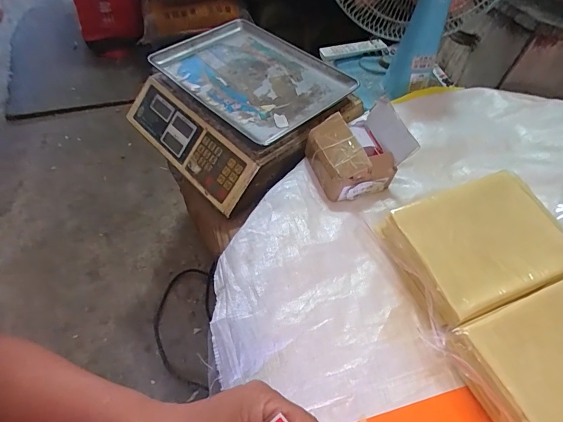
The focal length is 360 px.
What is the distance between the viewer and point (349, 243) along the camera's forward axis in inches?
19.14

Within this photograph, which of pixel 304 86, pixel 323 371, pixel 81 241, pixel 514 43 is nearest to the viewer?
pixel 323 371

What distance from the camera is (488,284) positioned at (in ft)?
1.413

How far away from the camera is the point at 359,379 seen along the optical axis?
1.293 feet

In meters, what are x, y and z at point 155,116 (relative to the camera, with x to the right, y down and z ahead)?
(-0.239, -0.179, 0.688)

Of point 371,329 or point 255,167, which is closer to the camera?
point 371,329

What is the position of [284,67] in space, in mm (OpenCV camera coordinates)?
(5, -270, 682)

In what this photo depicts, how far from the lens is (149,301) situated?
0.980 meters

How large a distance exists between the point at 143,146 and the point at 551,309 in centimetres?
122.5

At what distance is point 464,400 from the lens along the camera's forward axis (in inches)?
15.55

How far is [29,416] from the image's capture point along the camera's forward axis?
0.265m

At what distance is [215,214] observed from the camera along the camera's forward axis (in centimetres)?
62.2

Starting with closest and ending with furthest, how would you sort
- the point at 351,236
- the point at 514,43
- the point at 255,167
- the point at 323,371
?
the point at 323,371, the point at 351,236, the point at 255,167, the point at 514,43

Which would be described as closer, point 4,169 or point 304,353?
point 304,353

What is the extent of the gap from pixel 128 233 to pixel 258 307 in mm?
818

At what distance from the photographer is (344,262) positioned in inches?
18.45

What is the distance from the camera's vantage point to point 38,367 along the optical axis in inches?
11.42

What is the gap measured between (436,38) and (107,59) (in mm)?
1410

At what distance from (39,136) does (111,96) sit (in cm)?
30.3

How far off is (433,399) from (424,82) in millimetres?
578

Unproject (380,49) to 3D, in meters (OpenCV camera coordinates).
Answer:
(0.233, -0.383, 0.857)

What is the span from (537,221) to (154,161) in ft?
3.687

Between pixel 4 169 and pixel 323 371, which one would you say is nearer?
pixel 323 371
